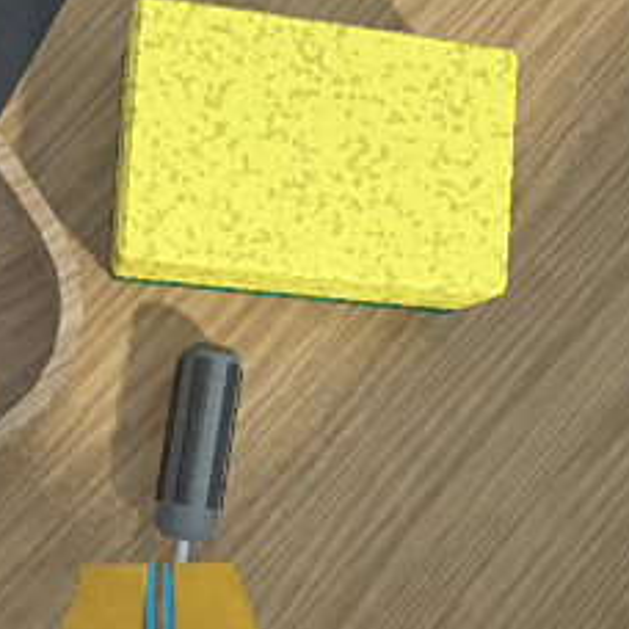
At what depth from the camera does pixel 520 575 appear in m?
0.281

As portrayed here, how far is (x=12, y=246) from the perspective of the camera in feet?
0.799

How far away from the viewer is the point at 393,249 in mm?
250

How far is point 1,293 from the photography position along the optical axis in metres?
0.240

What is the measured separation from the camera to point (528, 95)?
1.016 feet

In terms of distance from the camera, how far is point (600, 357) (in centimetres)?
30.3

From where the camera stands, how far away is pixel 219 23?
0.244m

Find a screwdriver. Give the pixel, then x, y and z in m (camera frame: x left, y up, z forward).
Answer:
(197, 456), at (0.033, -0.040, 0.236)

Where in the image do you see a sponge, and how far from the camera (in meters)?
(310, 158), 0.246 meters

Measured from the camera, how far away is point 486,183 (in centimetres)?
26.2
